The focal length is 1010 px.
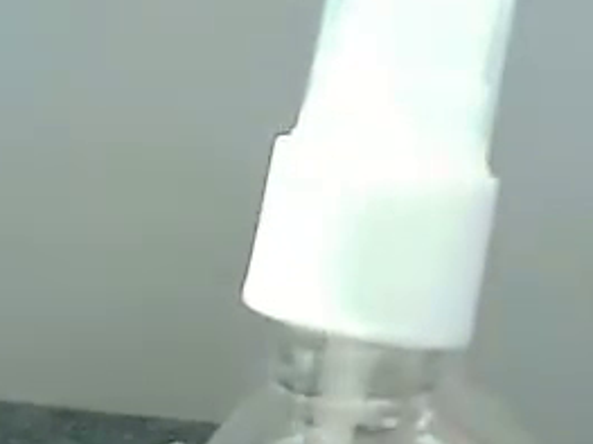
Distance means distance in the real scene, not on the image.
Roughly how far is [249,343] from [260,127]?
0.061 metres

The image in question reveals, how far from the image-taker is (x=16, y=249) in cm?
27.7

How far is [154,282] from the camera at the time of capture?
0.898ft

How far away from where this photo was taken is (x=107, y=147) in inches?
10.29

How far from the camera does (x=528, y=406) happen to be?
267 mm

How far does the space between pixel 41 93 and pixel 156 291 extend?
0.059m

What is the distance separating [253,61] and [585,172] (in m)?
0.083

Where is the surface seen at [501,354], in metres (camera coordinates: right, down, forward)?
(0.054, 0.035, 0.263)

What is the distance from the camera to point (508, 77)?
238mm

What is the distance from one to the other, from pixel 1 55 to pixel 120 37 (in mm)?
32

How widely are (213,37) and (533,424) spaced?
13.1 centimetres

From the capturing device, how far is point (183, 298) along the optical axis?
27.4 cm

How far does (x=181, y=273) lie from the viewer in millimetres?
271

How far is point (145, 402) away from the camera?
0.288 m

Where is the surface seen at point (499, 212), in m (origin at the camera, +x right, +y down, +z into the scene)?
(0.050, -0.002, 0.250)

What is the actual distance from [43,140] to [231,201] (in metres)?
0.051

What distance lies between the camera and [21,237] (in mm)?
276

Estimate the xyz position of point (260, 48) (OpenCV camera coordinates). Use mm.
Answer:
(-9, -41, 245)
